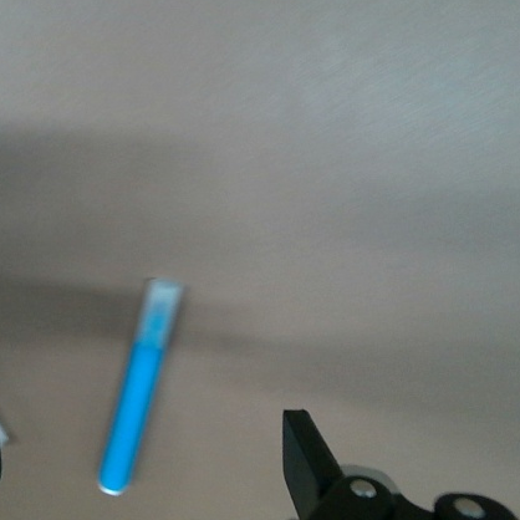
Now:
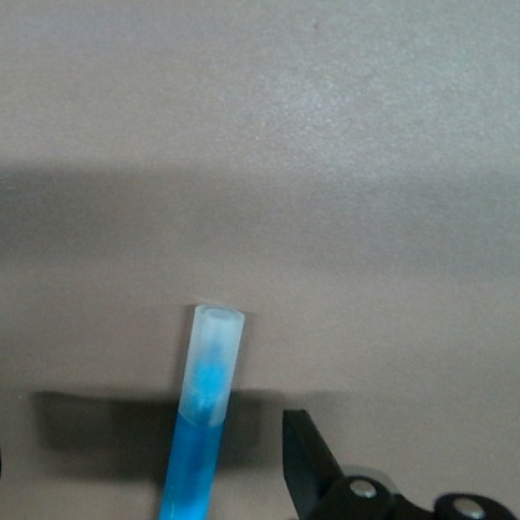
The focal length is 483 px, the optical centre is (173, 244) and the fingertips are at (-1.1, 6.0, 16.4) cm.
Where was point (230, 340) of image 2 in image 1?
[170, 301]
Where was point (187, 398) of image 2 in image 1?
[142, 333]
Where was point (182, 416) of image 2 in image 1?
[136, 343]
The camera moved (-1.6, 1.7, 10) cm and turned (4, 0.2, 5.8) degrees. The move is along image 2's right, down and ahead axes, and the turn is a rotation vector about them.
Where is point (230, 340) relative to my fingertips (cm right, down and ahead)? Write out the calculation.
Match in image 1: (170, 301)
Lens distortion: small
Without the rotation = (170, 301) rotated by (-4, -0.2, -5.8) degrees = (176, 336)
Parallax in x = 176 - 230 = -54 px
Pixels from centre = 176 - 173 = 3 px
Depth = (focal length * move right - pixels from centre * move ahead) / parallax = (483 * (-1.6) - 3 * 10) / (-54) = (-772.8 - 30) / (-54) = -802.8 / (-54) = 14.9 cm
Right of the camera = (x - centre x) * depth / focal length = (230 - 173) * 14.9 / 483 = 1.8 cm
Down from the camera = (y - centre y) * depth / focal length = (340 - 244) * 14.9 / 483 = 3.0 cm
Offset = (right, down, depth) - fingertips = (1.8, 3.0, 14.9) - (-1.1, 6.0, 16.4) = (2.9, -3.0, -1.5) cm
Between the fingers? no
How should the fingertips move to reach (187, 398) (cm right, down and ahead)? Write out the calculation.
Match in image 1: (142, 333)
Lens distortion: small
Without the rotation = (142, 333) rotated by (-4, -0.2, -5.8) degrees = (151, 371)
Parallax in x = 151 - 187 = -36 px
Pixels from centre = 151 - 173 = -22 px
Depth = (focal length * move right - pixels from centre * move ahead) / parallax = (483 * (-1.6) - (-22) * 10) / (-36) = (-772.8 - (-220)) / (-36) = -552.8 / (-36) = 15.4 cm
Right of the camera = (x - centre x) * depth / focal length = (187 - 173) * 15.4 / 483 = 0.4 cm
Down from the camera = (y - centre y) * depth / focal length = (398 - 244) * 15.4 / 483 = 4.9 cm
Offset = (right, down, depth) - fingertips = (0.4, 4.9, 15.4) - (-1.1, 6.0, 16.4) = (1.5, -1.1, -1.0) cm
Between the fingers? maybe
